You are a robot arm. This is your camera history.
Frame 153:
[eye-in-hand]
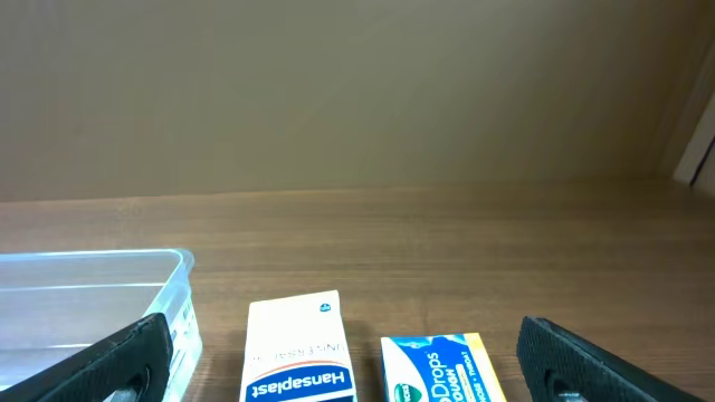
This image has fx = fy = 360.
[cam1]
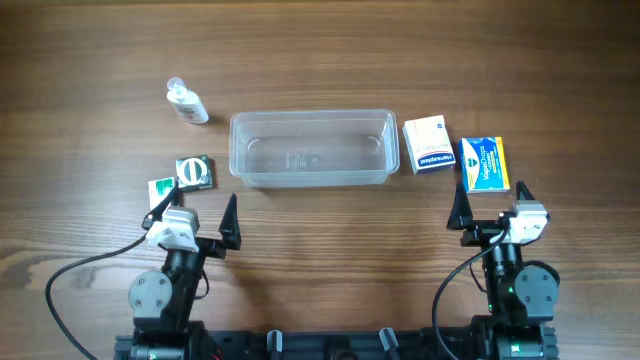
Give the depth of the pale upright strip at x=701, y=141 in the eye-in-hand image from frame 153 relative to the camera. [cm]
59.4 cm
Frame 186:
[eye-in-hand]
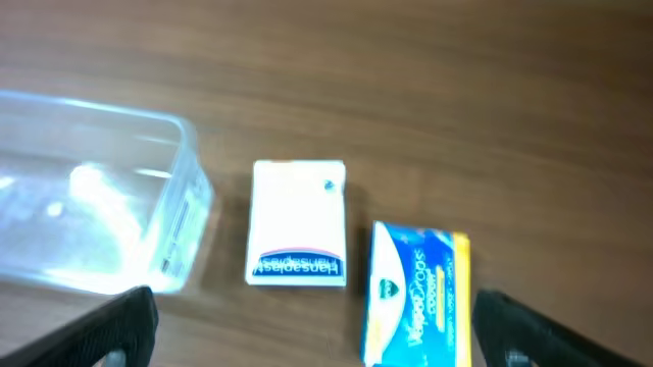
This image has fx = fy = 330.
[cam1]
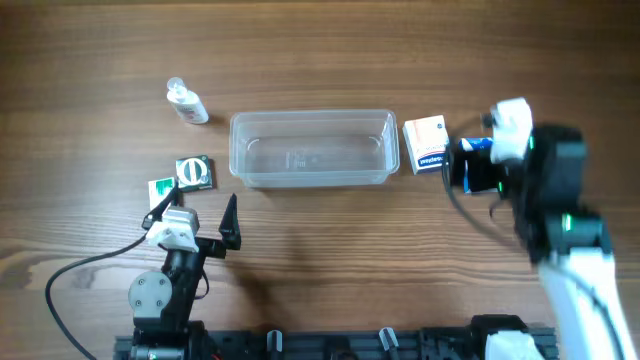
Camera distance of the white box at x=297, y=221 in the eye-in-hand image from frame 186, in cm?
27.8 cm
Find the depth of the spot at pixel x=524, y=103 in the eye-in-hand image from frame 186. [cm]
38.9 cm
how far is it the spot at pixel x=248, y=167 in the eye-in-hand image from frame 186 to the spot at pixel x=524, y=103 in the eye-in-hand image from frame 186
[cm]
32.9 cm
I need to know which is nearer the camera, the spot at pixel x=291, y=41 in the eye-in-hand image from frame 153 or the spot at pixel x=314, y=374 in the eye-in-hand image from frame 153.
the spot at pixel x=314, y=374 in the eye-in-hand image from frame 153
